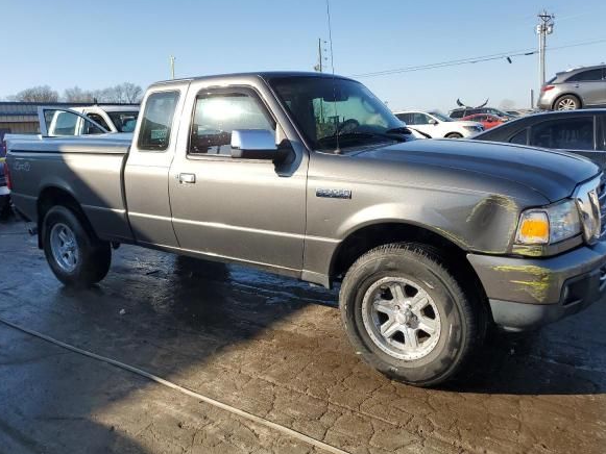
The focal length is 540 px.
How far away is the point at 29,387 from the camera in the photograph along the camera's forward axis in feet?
11.8

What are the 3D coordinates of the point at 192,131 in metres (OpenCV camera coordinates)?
(-0.88, -0.76, 4.32)

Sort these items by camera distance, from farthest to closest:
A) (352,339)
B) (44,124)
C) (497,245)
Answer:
(44,124), (352,339), (497,245)

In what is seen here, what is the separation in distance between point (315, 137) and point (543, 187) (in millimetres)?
1529

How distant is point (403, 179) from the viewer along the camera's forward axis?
3231 mm

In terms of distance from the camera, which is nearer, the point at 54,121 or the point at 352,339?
the point at 352,339

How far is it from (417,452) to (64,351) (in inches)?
109

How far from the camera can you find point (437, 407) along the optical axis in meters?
3.12

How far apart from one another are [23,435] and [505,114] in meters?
31.9

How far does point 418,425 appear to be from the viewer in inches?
116

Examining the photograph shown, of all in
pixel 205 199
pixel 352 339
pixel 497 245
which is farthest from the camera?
pixel 205 199

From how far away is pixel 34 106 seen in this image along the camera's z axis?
46.8 metres

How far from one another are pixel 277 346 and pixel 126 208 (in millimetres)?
1895

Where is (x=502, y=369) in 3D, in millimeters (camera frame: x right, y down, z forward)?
(1301, 929, 3536)

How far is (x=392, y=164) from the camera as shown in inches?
131

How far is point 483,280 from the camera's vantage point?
3.00 m

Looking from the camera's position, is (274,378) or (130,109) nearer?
(274,378)

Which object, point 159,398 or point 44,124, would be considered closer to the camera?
point 159,398

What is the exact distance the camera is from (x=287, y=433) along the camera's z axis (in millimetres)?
2924

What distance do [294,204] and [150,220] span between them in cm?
155

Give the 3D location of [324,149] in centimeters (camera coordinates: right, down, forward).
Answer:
(15, -53, 370)

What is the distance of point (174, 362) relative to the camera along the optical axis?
152 inches

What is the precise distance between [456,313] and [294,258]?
122cm
